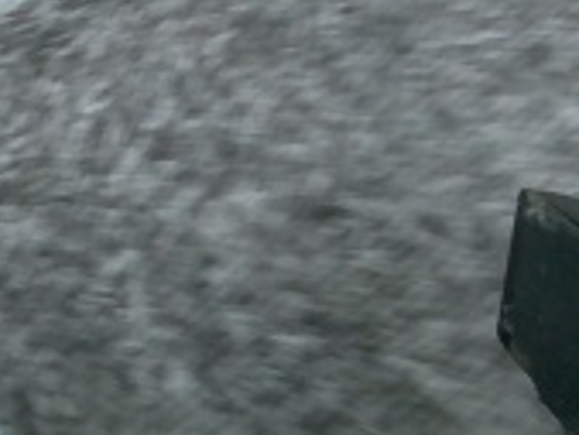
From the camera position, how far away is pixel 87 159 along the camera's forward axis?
14.1cm

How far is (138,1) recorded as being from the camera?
0.155 meters

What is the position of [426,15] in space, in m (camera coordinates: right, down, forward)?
(0.027, -0.042, 0.158)

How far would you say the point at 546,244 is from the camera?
0.311ft

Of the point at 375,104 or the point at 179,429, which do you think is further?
the point at 375,104

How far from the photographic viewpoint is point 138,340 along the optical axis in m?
0.129

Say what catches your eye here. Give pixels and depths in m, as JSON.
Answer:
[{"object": "mat", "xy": [320, 111], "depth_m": 0.149}]

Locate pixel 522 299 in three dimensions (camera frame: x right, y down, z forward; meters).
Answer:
(0.028, 0.010, 0.100)

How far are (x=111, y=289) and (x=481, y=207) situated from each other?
69 mm

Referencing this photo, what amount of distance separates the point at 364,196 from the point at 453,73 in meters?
0.033

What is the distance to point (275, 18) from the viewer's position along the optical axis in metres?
0.156

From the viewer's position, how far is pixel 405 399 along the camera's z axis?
0.130 m

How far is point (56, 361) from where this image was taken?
0.127 m

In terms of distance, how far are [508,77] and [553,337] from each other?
0.242ft

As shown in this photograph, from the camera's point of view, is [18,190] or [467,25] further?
[467,25]

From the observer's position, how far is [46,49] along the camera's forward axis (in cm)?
14.9

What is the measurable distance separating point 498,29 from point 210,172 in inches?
2.60
